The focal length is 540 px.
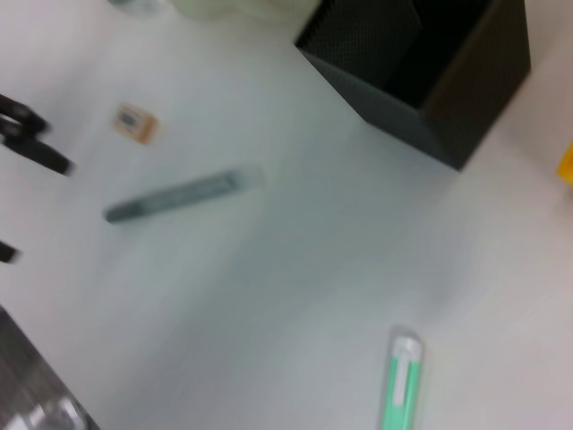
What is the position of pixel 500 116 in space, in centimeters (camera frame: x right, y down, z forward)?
(11.6, -5.5, 30.5)

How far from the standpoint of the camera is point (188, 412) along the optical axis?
1.168 ft

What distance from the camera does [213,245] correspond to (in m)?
0.37

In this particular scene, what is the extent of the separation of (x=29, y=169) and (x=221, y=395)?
0.835 feet

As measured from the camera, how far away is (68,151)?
439 millimetres

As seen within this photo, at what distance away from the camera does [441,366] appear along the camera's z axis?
297mm

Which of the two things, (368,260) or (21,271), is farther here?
(21,271)

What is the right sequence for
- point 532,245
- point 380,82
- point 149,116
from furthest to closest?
point 149,116 → point 380,82 → point 532,245

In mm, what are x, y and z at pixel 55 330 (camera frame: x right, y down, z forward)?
(-179, 86, 414)

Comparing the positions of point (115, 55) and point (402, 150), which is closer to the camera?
point (402, 150)

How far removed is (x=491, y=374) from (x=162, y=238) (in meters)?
0.23

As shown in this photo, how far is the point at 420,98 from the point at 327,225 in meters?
0.09

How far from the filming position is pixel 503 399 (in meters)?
0.28

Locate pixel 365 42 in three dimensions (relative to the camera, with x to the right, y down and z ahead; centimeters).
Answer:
(3.9, -9.4, 29.4)

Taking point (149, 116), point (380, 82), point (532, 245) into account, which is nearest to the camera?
point (532, 245)

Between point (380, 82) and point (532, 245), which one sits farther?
point (380, 82)

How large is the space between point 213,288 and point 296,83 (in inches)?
5.81

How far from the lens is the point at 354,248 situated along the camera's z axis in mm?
327

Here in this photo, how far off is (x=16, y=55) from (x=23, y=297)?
21.7cm

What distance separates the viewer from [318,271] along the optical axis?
335 mm

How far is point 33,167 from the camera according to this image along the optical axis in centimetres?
45.3

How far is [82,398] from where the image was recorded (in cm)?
39.3

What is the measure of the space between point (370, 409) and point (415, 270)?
0.08m
